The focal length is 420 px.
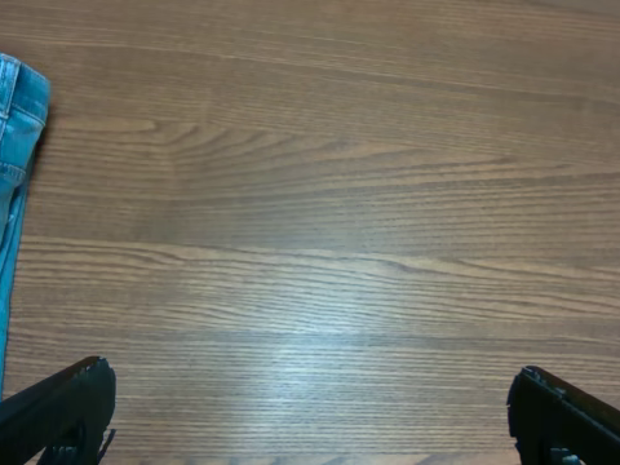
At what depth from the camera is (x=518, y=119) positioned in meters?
0.474

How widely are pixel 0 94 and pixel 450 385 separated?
418 mm

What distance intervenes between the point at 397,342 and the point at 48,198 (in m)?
0.316

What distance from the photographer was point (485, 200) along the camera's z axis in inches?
16.65

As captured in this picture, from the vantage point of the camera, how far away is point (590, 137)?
482 mm

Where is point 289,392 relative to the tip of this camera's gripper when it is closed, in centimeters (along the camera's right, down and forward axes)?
(-1.6, 9.0, 22.9)

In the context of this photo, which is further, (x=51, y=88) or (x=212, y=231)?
(x=51, y=88)

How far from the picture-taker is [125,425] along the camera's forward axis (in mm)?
297

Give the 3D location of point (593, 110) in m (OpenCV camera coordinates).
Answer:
(0.344, -0.148, 0.501)

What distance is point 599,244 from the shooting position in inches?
16.79

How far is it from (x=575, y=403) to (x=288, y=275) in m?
0.293

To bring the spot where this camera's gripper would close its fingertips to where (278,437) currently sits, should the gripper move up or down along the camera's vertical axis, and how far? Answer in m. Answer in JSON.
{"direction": "down", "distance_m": 0.118}

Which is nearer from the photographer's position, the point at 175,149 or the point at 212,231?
the point at 212,231

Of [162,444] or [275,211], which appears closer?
[162,444]

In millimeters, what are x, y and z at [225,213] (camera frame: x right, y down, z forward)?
(-75, -16, 371)

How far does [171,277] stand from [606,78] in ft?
1.891

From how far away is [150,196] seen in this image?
36.5cm

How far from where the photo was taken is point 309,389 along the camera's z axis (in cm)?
32.7

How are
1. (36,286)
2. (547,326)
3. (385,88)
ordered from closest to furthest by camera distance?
(36,286) → (547,326) → (385,88)

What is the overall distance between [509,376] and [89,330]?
34.5 centimetres

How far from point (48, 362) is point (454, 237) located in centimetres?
35.4

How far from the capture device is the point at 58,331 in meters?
0.313

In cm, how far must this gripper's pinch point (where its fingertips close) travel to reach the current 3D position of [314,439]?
25.1

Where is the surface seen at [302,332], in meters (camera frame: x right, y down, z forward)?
(-0.006, 0.082, 0.343)

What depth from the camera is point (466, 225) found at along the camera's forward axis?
40.9 cm

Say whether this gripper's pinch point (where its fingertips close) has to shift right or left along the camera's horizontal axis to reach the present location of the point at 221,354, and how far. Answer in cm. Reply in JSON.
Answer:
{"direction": "left", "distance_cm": 6.9}

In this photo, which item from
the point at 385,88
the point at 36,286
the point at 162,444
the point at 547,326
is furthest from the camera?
the point at 385,88
